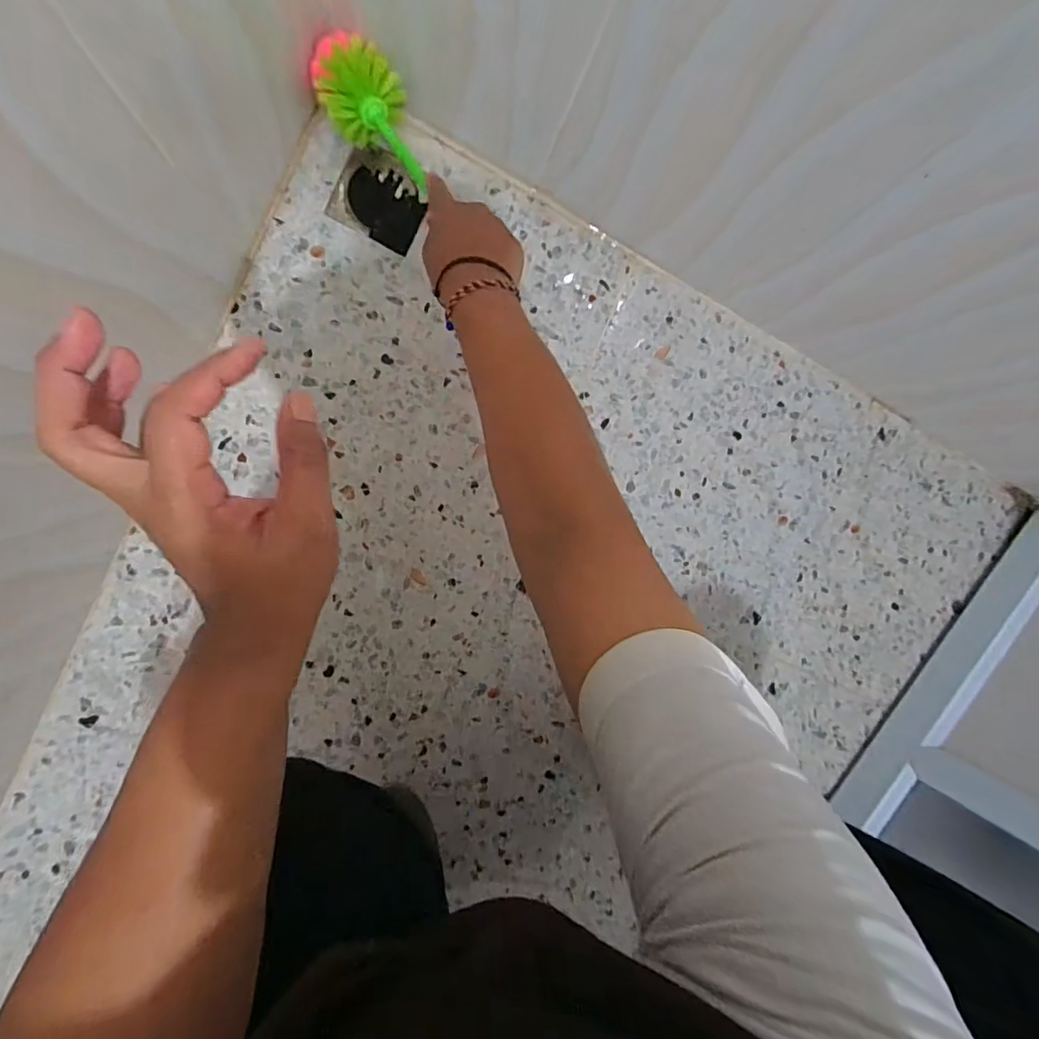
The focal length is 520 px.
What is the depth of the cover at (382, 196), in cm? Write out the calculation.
Endpoints: (338, 177), (424, 220)
Actual span: about 11.0 cm
Span in pixels = sqrt((424 - 338)^2 + (220 - 177)^2) = 96 px
Distance = focal length * actual span / span in pixels = 520 * 11.0 / 96 = 59.6 cm
